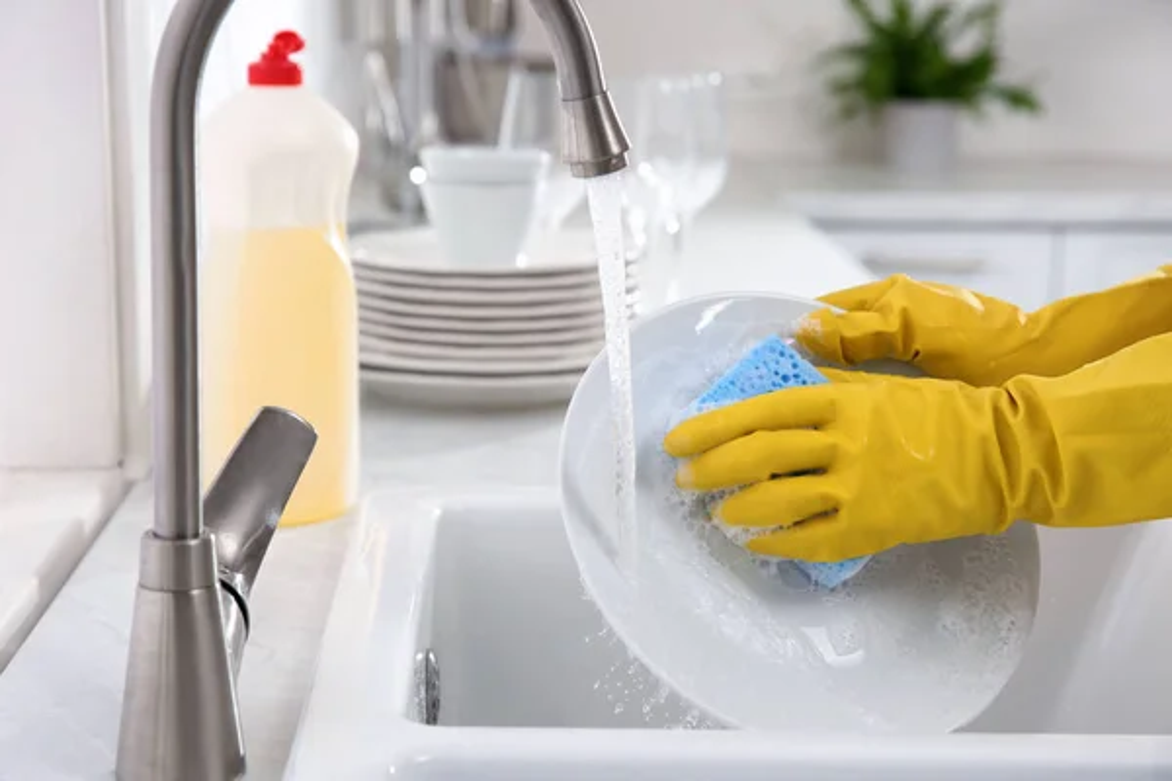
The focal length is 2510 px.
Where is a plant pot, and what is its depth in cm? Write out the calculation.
Pixel: (920, 137)
Endpoints: (883, 127), (956, 145)
Size in the image = √((956 − 883)² + (145 − 127)²) = 75 px
Actual size ≈ 9.9 cm
Depth = focal length × actual size ÷ size in the image = 2510 × 9.9 ÷ 75 = 331.3 cm
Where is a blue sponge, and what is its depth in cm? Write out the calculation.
Pixel: (762, 381)
Endpoints: (749, 352), (838, 584)
Size in the image = √((838 − 749)² + (584 − 352)²) = 248 px
Actual size ≈ 12.7 cm
Depth = focal length × actual size ÷ size in the image = 2510 × 12.7 ÷ 248 = 128.5 cm
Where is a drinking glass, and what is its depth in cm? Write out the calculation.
Pixel: (678, 164)
Endpoints: (665, 303), (688, 75)
Size in the image = √((688 − 665)² + (303 − 75)²) = 229 px
Actual size ≈ 18.8 cm
Depth = focal length × actual size ÷ size in the image = 2510 × 18.8 ÷ 229 = 206.1 cm
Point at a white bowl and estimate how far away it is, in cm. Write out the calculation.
Pixel: (760, 616)
Endpoints: (569, 409), (975, 713)
Size in the image = √((975 − 569)² + (713 − 409)²) = 507 px
Actual size ≈ 26.0 cm
Depth = focal length × actual size ÷ size in the image = 2510 × 26.0 ÷ 507 = 128.7 cm
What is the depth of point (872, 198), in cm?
298.5
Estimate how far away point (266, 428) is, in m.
1.17
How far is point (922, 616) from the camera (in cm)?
130.6
